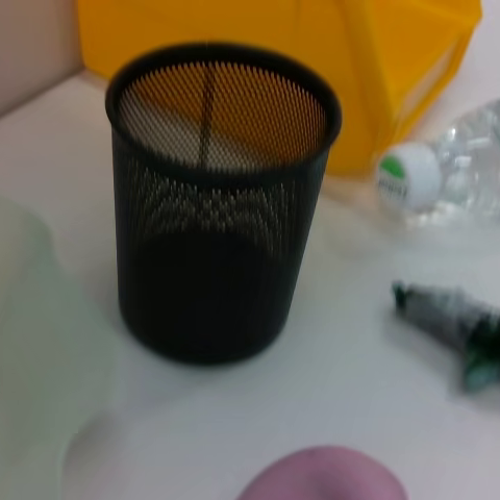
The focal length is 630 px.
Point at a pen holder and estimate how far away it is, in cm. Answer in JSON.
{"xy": [213, 207], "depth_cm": 20.7}
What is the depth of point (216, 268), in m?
0.23
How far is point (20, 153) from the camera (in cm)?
36.0
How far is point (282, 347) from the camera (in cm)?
27.9
